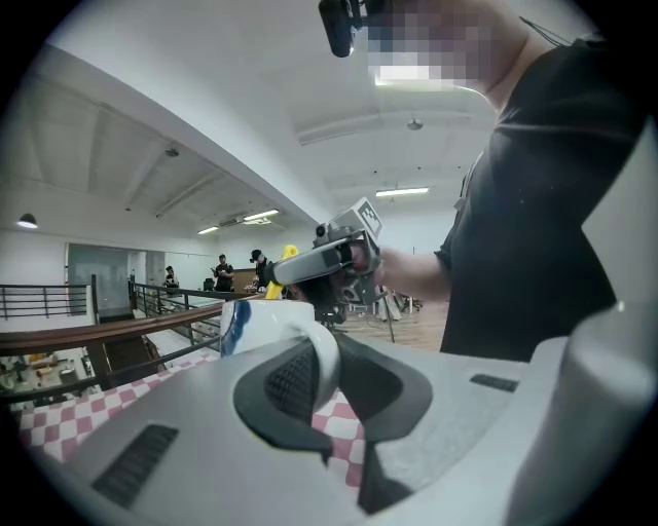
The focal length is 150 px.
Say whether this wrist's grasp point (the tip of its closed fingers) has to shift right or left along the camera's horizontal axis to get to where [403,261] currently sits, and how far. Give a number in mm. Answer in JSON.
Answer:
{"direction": "right", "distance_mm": 135}

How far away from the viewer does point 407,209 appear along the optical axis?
142.52 inches

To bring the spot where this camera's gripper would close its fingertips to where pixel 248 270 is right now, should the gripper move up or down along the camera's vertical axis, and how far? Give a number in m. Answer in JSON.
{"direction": "down", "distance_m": 0.262}

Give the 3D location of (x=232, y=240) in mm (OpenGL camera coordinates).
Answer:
(-3101, 650, -4646)

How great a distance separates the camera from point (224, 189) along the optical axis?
2.82m

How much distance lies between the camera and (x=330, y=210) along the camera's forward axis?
131.67 inches

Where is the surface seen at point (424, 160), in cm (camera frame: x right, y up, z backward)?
(174.9, 179.6, -222.1)

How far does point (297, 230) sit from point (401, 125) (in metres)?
3.42

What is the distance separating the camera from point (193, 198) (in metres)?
2.89

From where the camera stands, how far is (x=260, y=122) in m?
1.12

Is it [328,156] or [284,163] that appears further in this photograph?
[328,156]

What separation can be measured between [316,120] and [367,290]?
2.35 m

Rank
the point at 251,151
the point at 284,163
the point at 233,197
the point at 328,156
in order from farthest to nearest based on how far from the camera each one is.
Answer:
the point at 233,197 → the point at 328,156 → the point at 284,163 → the point at 251,151

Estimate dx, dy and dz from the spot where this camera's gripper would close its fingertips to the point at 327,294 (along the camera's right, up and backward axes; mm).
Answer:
(-7, 2, -119)

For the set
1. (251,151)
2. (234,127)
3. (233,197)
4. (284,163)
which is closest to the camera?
(234,127)

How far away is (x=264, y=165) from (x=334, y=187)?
219.1cm

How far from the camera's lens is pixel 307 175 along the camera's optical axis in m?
2.20

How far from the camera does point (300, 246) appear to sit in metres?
4.23

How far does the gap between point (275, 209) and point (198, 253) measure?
3.26 meters

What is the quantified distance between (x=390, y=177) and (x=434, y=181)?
1.05 meters

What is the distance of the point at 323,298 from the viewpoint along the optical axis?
227mm

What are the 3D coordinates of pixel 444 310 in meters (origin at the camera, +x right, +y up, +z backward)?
(2.678, -1.145, -2.922)

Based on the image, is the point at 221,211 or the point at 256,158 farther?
the point at 221,211

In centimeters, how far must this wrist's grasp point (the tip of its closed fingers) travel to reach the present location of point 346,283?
11.2

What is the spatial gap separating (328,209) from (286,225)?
1620mm

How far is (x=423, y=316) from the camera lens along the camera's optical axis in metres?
2.80

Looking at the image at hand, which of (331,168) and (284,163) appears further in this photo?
(331,168)
